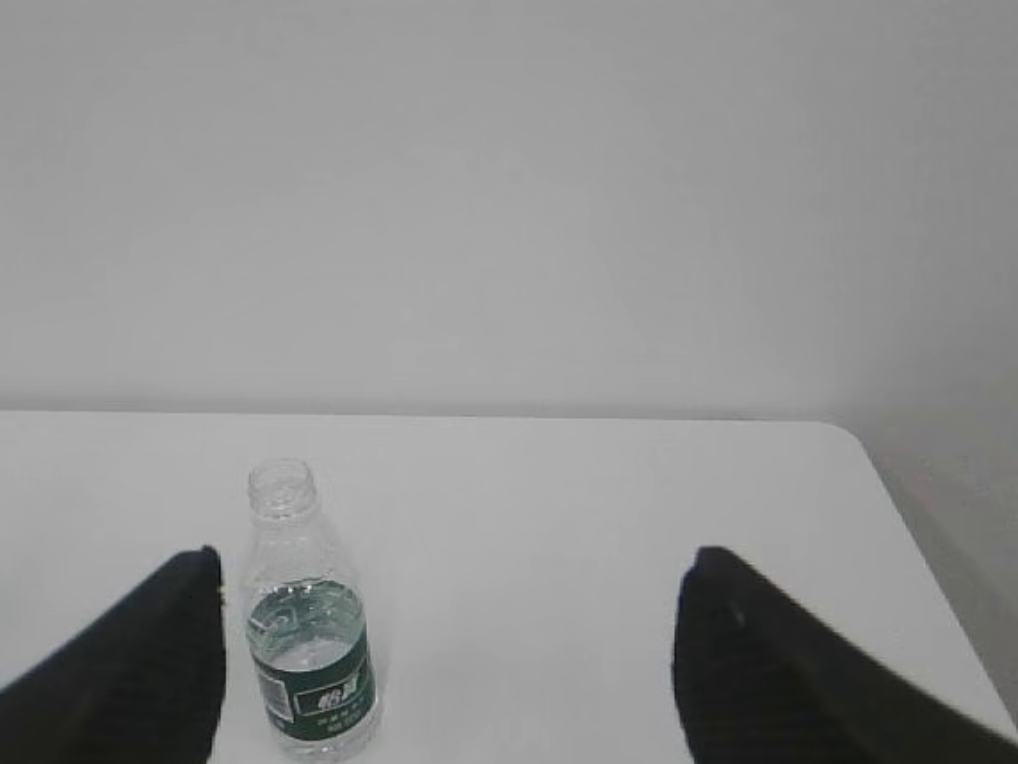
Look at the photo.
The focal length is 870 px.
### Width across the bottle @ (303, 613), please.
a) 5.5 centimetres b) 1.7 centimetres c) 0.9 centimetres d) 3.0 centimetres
a

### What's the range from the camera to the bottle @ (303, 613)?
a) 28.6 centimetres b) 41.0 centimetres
b

